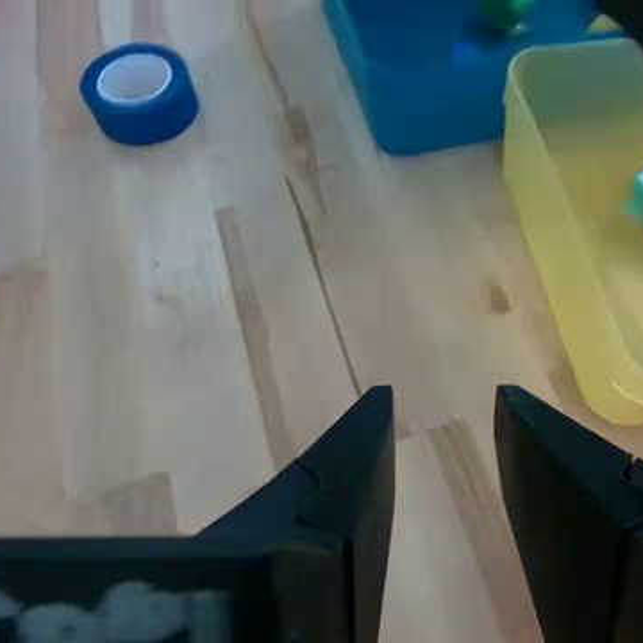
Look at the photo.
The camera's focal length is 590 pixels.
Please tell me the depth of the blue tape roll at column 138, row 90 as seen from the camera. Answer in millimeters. 338 millimeters.
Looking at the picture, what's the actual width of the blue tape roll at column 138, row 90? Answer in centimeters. Somewhere near 5.7 centimeters.
